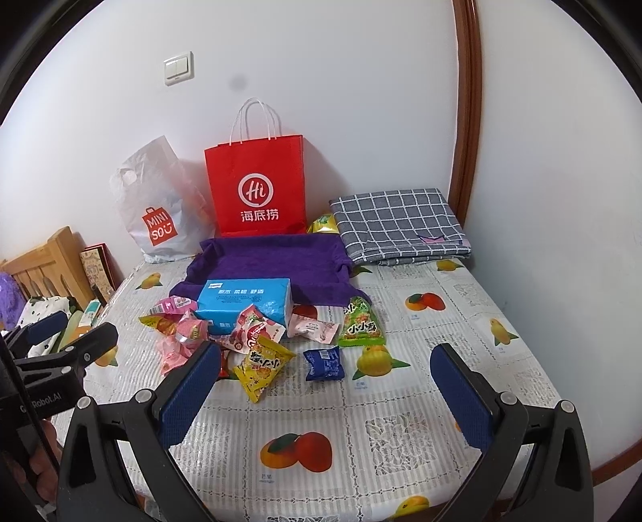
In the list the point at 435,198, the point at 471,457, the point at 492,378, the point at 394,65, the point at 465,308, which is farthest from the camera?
the point at 435,198

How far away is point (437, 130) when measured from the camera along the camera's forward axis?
0.577 m

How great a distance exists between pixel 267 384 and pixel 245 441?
0.083 metres

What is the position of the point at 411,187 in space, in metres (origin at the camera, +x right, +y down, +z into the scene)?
(0.258, -0.255, 0.678)

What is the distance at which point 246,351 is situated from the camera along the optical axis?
0.344 meters

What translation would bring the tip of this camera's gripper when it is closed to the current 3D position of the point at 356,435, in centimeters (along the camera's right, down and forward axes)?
(3.6, 15.5, 11.7)

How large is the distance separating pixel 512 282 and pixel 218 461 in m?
0.712

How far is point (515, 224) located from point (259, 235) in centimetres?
65.5

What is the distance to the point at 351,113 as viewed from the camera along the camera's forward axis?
54.4 centimetres

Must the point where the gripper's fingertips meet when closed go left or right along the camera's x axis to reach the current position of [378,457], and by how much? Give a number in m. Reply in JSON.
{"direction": "right", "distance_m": 0.059}

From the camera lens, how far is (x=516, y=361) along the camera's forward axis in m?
0.301

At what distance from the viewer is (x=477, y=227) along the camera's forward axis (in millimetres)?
634

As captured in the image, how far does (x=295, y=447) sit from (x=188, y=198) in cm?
56.9

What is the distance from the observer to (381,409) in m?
0.273

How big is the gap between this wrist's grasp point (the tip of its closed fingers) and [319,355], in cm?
21.7

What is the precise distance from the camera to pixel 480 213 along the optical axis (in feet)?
2.003

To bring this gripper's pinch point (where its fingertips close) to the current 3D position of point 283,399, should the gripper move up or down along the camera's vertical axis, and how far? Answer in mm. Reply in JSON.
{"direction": "down", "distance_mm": 127}

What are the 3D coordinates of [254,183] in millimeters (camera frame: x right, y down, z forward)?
(-165, -206, 527)

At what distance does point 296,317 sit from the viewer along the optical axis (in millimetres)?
402

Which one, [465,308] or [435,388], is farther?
[465,308]

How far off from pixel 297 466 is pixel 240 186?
550 mm

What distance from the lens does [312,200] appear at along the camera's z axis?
2.230ft

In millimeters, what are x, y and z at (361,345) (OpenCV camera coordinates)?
(55, 110, 364)

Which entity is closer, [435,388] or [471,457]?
[471,457]

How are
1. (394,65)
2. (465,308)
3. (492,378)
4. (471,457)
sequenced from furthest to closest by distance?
(394,65) > (465,308) > (492,378) > (471,457)

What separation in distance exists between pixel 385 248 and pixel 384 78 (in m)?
0.459

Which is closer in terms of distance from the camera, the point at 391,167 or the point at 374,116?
the point at 374,116
